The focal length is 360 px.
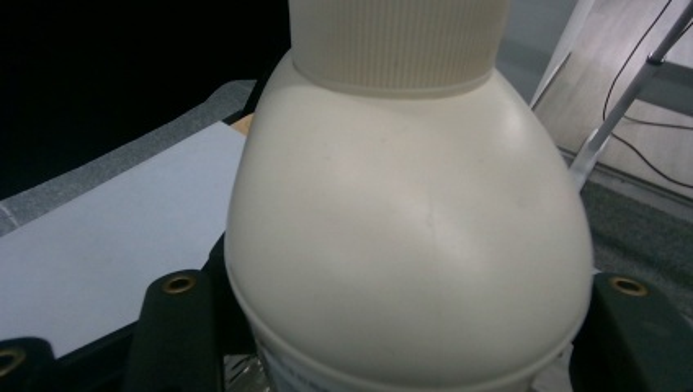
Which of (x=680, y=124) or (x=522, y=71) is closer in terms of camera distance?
(x=522, y=71)

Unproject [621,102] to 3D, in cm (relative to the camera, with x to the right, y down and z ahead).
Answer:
(96.6, -32.7, 123.3)

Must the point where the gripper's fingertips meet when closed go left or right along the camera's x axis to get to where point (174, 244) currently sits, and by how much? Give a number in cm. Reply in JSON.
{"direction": "left", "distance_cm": 15.4}

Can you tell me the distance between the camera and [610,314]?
2.74 inches

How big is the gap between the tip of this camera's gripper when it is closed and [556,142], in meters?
1.596

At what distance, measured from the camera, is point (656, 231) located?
3.790 ft

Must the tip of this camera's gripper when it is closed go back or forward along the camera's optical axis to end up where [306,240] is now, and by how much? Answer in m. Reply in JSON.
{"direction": "back", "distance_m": 0.051}

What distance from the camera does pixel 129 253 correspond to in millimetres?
292

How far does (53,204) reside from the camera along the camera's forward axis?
117.0 cm

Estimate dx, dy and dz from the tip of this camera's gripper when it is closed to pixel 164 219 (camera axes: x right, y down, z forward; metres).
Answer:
(-0.171, 0.015, 0.205)

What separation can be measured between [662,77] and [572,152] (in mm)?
359

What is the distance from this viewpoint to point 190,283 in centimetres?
7.9

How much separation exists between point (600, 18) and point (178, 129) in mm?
2711

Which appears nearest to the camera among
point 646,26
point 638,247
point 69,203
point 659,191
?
point 69,203

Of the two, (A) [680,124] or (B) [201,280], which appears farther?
(A) [680,124]

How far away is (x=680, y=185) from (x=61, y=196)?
7.220 feet

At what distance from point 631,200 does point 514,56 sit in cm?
66.4

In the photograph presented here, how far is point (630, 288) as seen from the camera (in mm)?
77

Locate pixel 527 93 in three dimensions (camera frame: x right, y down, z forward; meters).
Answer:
(0.724, -0.407, 1.413)

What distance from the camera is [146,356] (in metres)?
0.060

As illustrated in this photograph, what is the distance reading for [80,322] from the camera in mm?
252

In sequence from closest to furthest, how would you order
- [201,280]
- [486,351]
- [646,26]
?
[486,351]
[201,280]
[646,26]

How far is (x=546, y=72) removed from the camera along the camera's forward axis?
1.377 m

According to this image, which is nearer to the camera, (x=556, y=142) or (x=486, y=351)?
(x=486, y=351)

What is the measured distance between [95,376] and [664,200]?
1.666 metres

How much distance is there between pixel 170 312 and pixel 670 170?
181.6 centimetres

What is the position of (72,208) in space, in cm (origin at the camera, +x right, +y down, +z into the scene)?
(-25.0, 1.2, 32.2)
